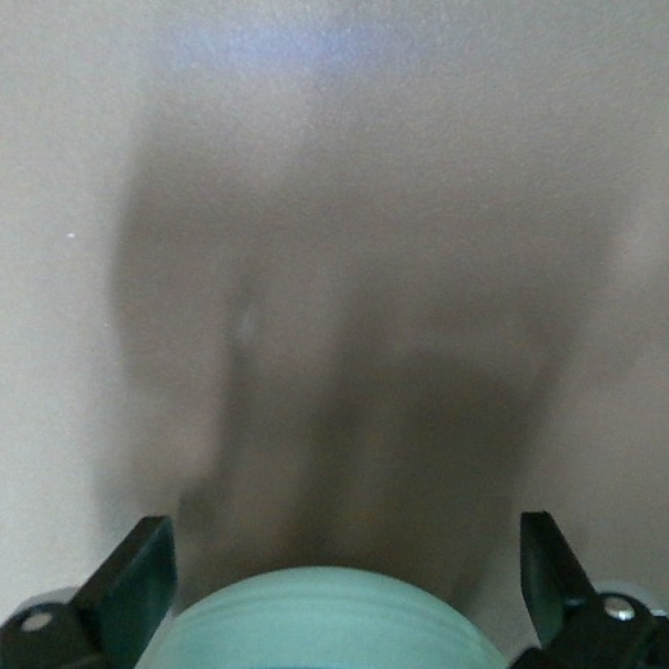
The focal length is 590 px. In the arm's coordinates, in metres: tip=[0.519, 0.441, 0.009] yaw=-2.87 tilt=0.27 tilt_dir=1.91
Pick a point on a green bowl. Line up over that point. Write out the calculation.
Green bowl: pixel (342, 625)
Where the gripper would land: (350, 520)
Gap right in the image: about -0.002 m
Gap up in the image: about -0.003 m
Image right, in the arm's axes = (cos(yaw), sin(yaw)) = (cos(-2.87), sin(-2.87)) = (-0.963, -0.268)
Image up, in the arm's axes = (-sin(yaw), cos(yaw)) = (0.268, -0.963)
Move = gap right * image right + gap up * image up = -0.002 * (-0.963, -0.268) + (-0.003) * (0.268, -0.963) = (0.001, 0.003) m
Goal = tip + move = (0.519, 0.441) + (0.001, 0.003) = (0.520, 0.444) m
Length of the move = sqrt(0.001^2 + 0.003^2) = 0.003 m
Lined up to begin with (within 0.02 m)? 0.003 < 0.02, so yes
